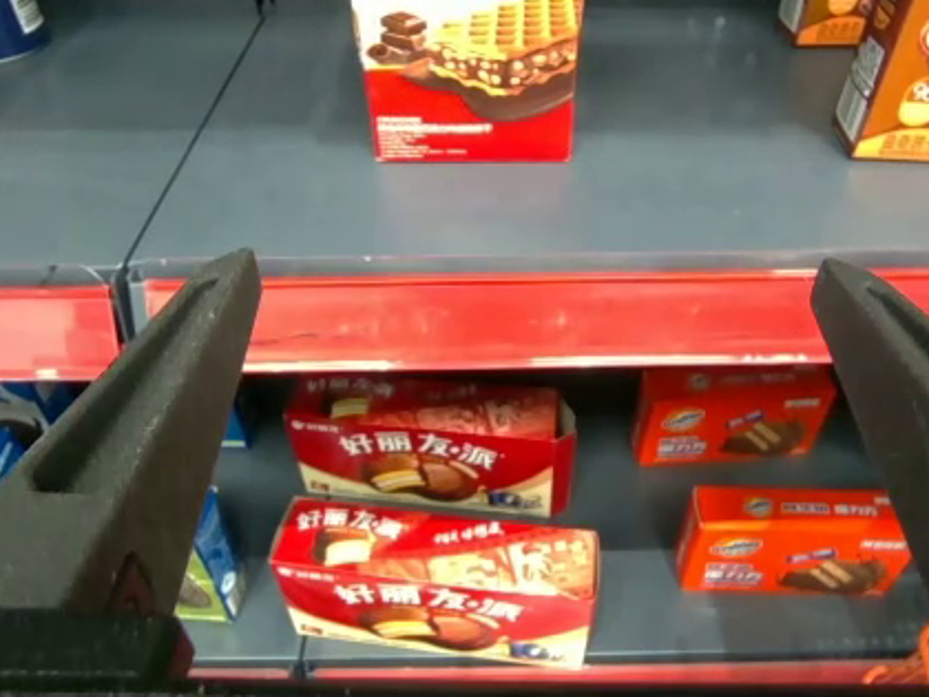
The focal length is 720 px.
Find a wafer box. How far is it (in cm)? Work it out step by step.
Position in the image: (458, 23)
Endpoints: (355, 30), (580, 30)
Apparent size = 580 - 355 = 225 px
Actual size ≈ 11.0 cm
Distance from the camera = focal length × actual size / apparent size = 720 × 11.0 / 225 = 35.2 cm
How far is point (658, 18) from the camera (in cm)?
52.8
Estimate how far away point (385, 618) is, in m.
0.57
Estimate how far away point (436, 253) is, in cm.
33.2
